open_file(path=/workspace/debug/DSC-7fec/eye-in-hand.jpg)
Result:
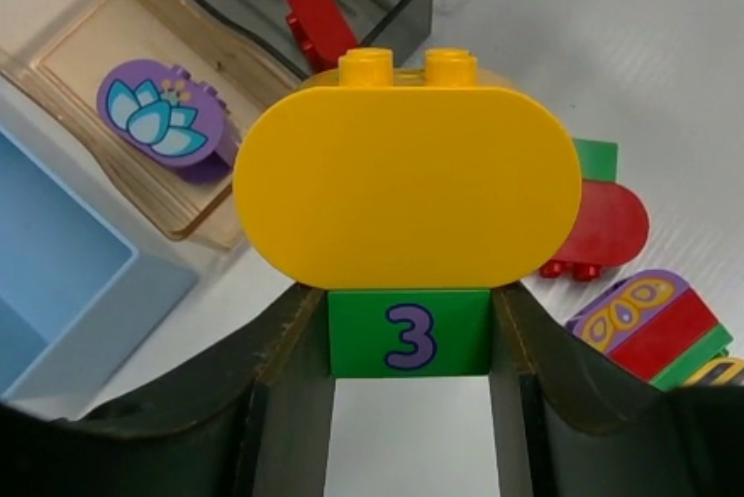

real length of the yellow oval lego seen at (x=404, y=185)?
Maybe 61 mm.
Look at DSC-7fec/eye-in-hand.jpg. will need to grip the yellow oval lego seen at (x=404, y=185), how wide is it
I'd estimate 40 mm.
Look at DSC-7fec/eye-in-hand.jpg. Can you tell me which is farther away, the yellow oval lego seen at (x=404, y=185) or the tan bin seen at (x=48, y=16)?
That's the tan bin.
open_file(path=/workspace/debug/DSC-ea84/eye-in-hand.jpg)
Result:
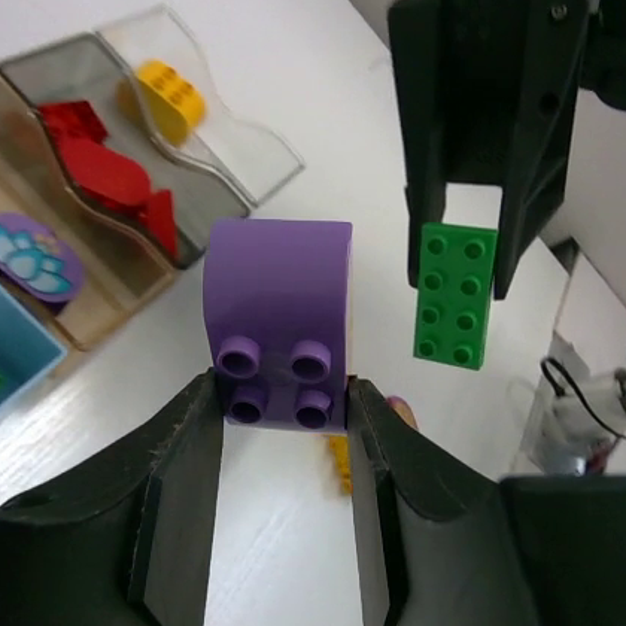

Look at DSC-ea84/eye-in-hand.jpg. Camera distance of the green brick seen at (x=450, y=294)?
Approximately 256 mm.
